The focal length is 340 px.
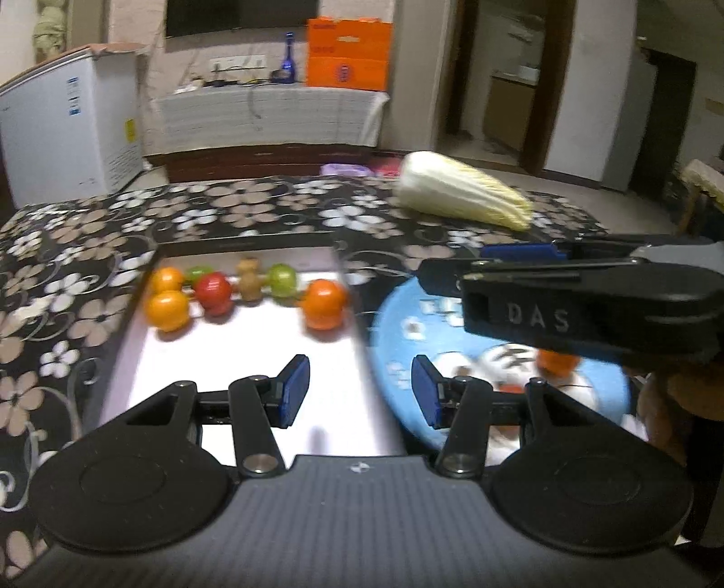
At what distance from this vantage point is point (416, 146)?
2.155m

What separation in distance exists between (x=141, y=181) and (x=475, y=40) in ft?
10.587

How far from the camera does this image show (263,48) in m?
1.610

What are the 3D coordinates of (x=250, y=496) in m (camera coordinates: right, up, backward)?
(-0.020, -0.038, -0.049)

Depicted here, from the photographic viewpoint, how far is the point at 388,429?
17.4 cm

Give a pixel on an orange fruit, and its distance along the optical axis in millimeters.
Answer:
(557, 362), 224 millimeters

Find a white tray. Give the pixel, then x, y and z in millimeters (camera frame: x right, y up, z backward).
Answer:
[241,347], at (-92, -49, -246)

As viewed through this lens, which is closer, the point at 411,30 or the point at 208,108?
the point at 208,108

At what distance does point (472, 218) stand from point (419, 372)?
38.1cm

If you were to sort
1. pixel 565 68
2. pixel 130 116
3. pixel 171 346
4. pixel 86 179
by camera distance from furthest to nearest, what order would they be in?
pixel 565 68 → pixel 130 116 → pixel 86 179 → pixel 171 346

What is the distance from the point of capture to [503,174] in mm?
2348

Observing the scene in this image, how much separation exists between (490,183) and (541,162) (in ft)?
8.150

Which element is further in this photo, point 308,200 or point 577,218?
point 577,218

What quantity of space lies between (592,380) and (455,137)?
3.368m

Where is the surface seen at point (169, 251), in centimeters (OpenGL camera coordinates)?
(-18.3, 3.1, -28.5)

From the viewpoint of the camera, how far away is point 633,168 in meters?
2.519

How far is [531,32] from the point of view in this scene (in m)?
2.509

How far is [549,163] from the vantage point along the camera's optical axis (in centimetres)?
237.5

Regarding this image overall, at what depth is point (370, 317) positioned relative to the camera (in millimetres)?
291
